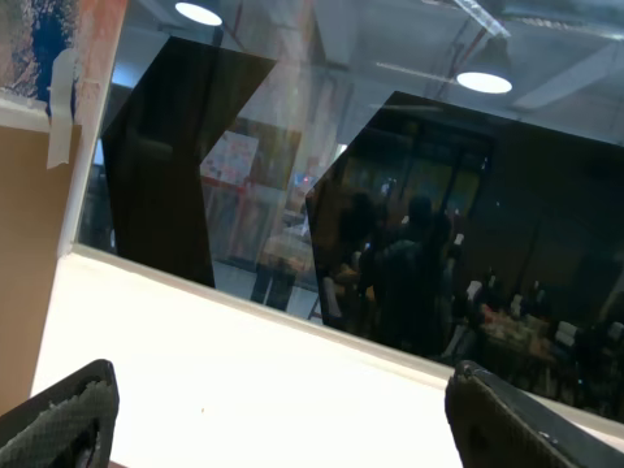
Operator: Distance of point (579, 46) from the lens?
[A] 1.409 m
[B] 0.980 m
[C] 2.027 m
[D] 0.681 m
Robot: D
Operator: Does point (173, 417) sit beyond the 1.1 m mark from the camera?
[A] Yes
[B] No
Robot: B
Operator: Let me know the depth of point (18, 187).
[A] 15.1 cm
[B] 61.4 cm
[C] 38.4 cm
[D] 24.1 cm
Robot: B
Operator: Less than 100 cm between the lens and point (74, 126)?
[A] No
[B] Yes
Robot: B
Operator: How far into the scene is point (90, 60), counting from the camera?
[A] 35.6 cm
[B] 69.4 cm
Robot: B
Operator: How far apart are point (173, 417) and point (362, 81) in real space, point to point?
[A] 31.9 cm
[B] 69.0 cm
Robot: B
